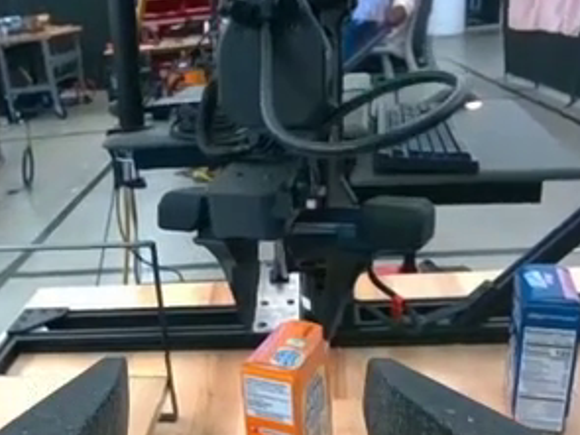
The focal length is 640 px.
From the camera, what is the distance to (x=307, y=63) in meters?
0.36

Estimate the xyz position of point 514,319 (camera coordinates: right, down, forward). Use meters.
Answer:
(0.185, 0.087, 0.564)

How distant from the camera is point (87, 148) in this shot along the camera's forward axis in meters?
5.11

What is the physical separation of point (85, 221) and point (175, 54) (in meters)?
1.97

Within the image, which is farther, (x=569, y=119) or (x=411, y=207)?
(x=569, y=119)

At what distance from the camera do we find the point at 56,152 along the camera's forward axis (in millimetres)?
5054

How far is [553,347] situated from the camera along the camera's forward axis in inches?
20.83

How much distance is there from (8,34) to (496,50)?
433.1cm

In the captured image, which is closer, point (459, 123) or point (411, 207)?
point (411, 207)

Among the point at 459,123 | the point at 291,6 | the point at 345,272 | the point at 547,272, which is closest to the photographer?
the point at 291,6

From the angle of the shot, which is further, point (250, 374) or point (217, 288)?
point (217, 288)

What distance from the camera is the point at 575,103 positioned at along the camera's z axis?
18.320 feet

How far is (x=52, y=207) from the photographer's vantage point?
3.94 metres

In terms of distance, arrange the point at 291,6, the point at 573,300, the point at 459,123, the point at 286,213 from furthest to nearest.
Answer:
the point at 459,123 > the point at 573,300 > the point at 286,213 > the point at 291,6

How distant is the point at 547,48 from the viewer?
5.90m

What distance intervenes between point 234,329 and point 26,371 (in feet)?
0.78

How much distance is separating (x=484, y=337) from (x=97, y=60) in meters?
5.64

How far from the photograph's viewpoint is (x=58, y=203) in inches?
158.36

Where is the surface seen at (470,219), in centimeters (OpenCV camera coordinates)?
(89.0, 1.8, 339.1)

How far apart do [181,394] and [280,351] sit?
0.672ft

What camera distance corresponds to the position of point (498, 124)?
1.34 metres

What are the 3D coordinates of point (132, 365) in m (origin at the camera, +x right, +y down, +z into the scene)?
(-0.171, 0.160, 0.668)

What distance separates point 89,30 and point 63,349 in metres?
5.47
